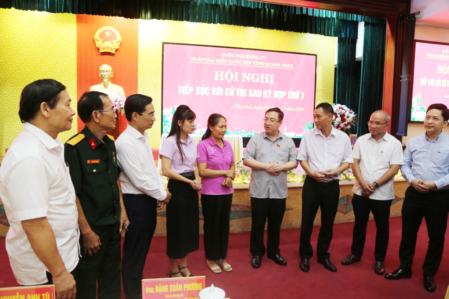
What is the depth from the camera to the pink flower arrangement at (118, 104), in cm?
457.4
